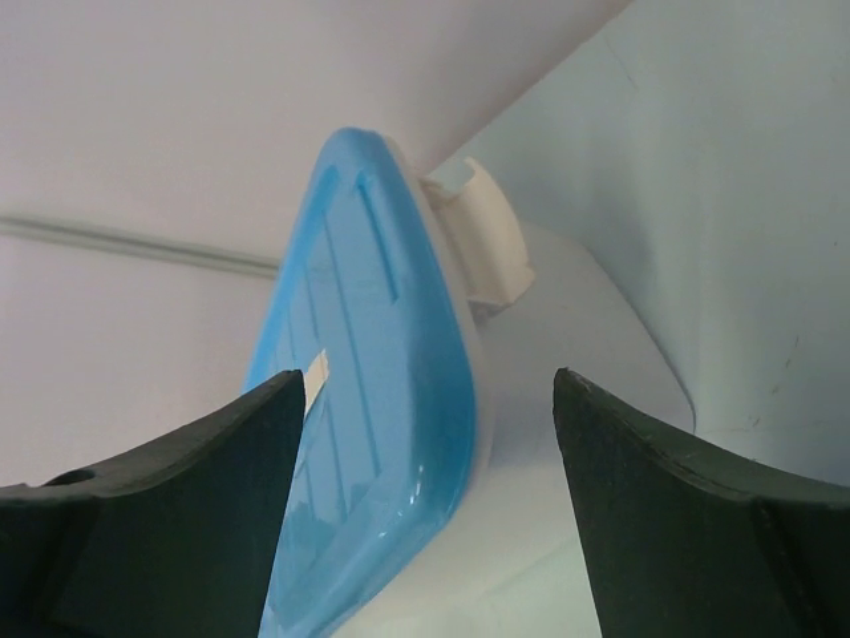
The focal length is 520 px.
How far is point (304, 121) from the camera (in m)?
0.545
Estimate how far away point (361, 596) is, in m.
0.237
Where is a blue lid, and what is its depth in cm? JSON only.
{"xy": [361, 293], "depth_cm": 26.0}
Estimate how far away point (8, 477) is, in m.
0.708
